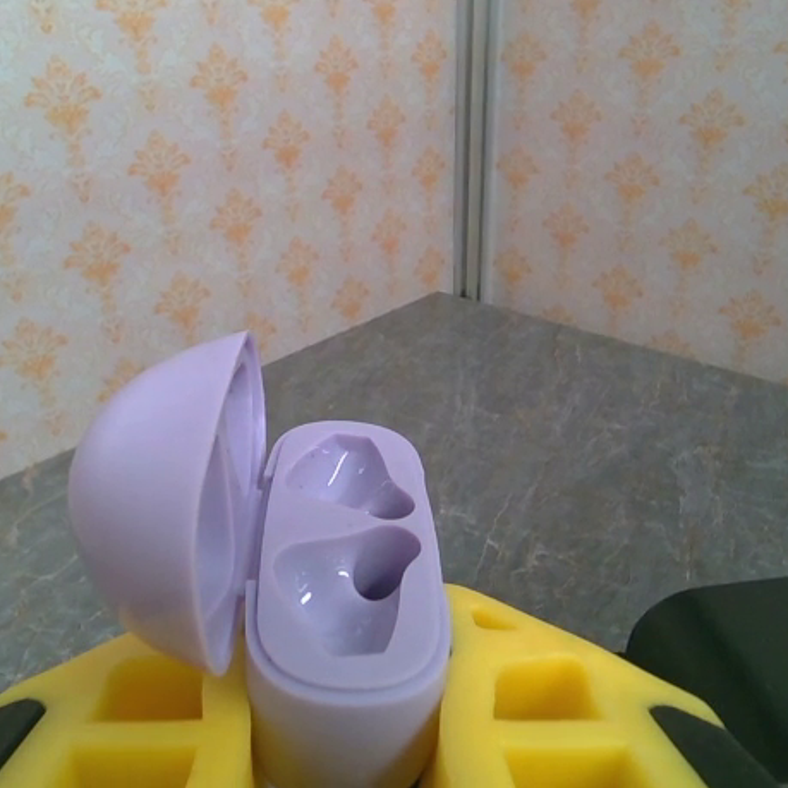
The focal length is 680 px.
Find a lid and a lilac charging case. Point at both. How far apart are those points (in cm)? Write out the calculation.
Lid: at (165, 471), depth: about 6.1 cm
Lilac charging case: at (246, 519), depth: about 8.0 cm
Offset across the image: about 1.0 cm
Depth offset = 8.0 - 6.1 = 1.9 cm
Total distance = sqrt(offset across the image^2 + depth offset^2) = sqrt(1.0^2 + 1.9^2) = 2.1 cm
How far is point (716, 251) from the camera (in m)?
0.683
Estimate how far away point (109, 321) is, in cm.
59.2
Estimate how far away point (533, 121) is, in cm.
77.9
